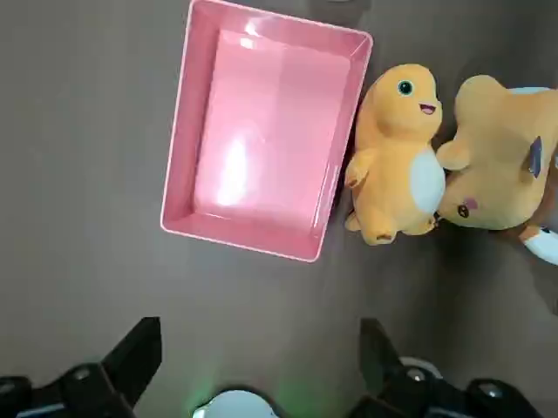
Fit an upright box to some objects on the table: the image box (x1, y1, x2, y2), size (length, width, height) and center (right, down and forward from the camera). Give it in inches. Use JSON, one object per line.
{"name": "yellow dinosaur plush toy", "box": [345, 64, 445, 245], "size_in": [9.2, 5.2, 4.9], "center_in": [6.3, -3.1, 19.6]}

